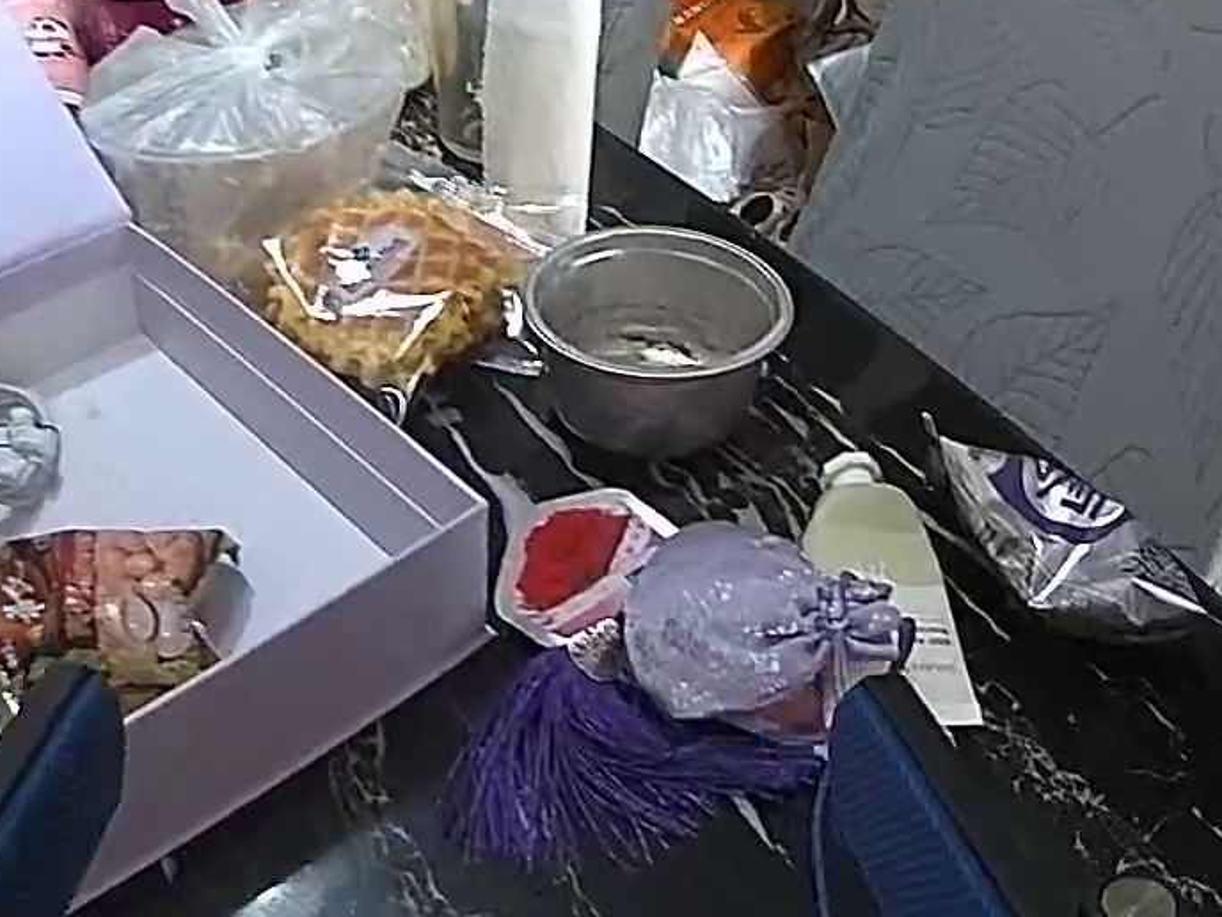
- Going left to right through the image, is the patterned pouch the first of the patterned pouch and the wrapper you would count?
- yes
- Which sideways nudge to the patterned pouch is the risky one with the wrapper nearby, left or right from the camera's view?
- right
